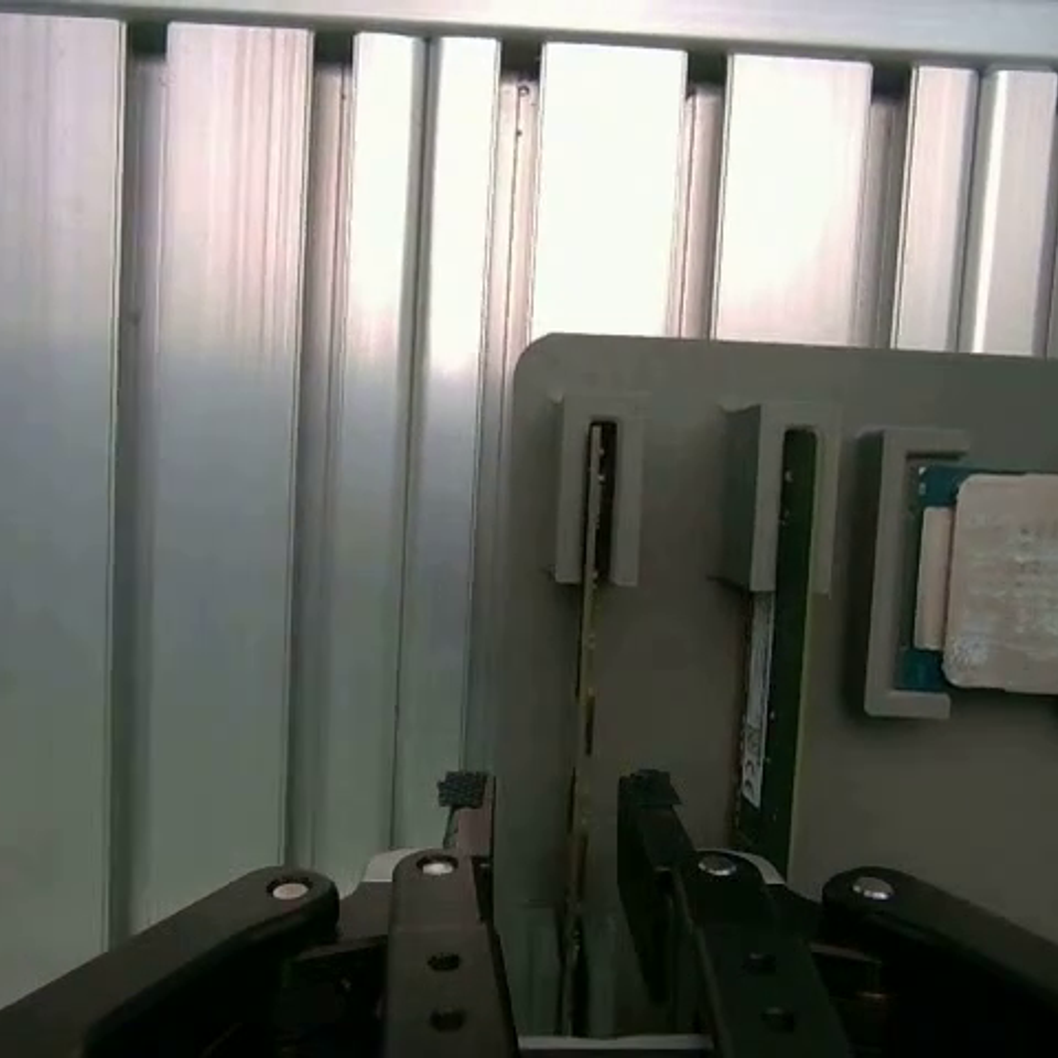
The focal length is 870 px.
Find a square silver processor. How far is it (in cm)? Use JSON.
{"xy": [1048, 571], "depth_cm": 17.0}
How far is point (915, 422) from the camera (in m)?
0.179
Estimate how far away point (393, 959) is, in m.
0.085
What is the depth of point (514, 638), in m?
0.183
